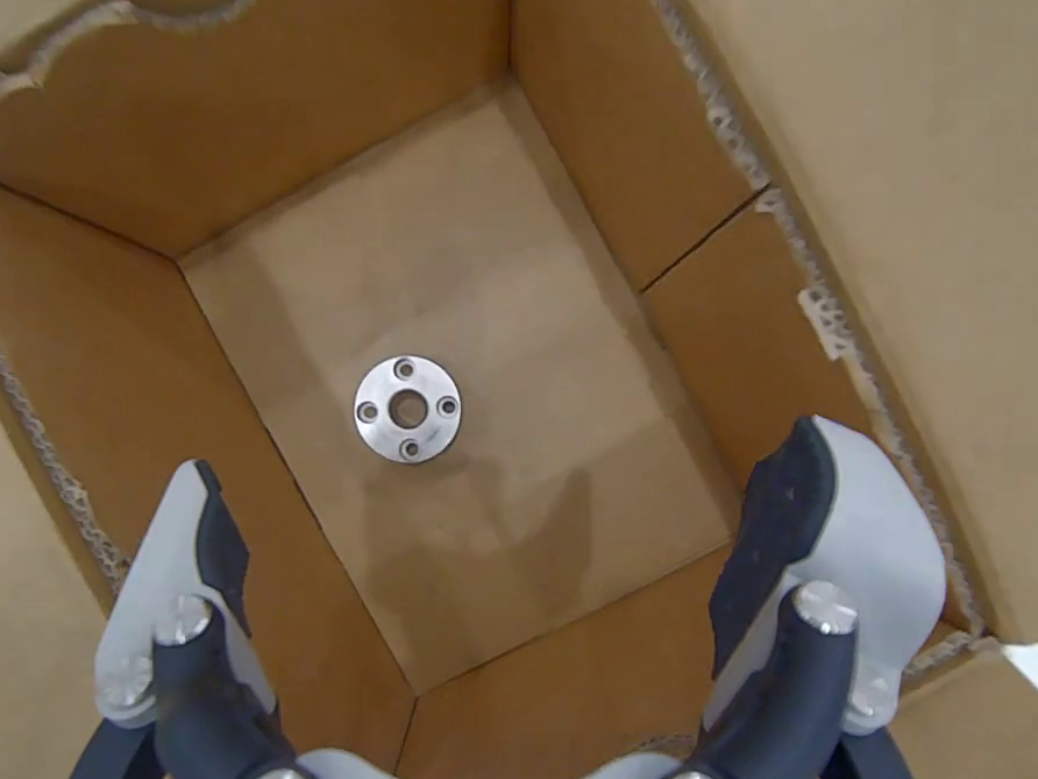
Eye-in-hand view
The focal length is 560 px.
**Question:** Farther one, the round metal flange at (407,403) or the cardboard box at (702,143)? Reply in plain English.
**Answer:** Comparing the round metal flange at (407,403) with the cardboard box at (702,143), the object at greater depth is the round metal flange.

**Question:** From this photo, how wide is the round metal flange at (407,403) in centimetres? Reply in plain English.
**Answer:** Side to side, the width of the round metal flange at (407,403) is about 5.7 cm.

